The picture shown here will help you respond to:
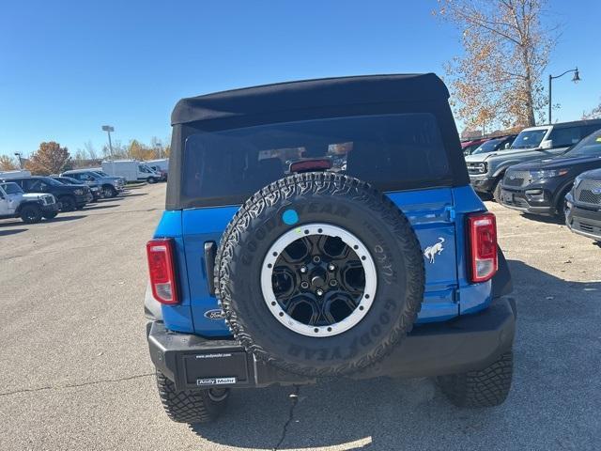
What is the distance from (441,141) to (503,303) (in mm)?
986

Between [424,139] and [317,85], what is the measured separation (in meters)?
0.69

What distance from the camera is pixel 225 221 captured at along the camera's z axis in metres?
2.38

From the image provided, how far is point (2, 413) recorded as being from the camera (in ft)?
10.7

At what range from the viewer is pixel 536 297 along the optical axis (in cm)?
471

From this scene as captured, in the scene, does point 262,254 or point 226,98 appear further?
point 226,98

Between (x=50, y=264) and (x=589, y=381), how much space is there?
9.08 m

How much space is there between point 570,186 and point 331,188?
7.25 metres

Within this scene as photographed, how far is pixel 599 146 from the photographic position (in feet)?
26.2

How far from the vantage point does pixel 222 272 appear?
211 cm

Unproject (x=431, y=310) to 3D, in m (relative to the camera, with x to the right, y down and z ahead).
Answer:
(0.71, 0.46, 2.43)

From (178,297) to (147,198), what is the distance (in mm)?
24750

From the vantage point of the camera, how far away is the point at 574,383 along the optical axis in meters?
3.04

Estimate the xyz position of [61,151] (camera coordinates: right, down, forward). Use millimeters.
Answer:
(-42303, -13048, 79062)

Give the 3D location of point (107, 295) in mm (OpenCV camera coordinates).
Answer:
(-2682, 972, 6207)

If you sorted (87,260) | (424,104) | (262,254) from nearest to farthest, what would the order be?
(262,254) < (424,104) < (87,260)

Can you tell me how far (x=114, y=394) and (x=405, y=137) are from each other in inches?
112

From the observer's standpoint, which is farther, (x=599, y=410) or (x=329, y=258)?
(x=599, y=410)

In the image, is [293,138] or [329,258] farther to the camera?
[293,138]

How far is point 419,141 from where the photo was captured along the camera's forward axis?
2.52 m

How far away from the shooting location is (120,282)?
6895 mm

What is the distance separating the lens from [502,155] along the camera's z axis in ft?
38.2

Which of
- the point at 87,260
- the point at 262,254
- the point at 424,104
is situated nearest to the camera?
the point at 262,254
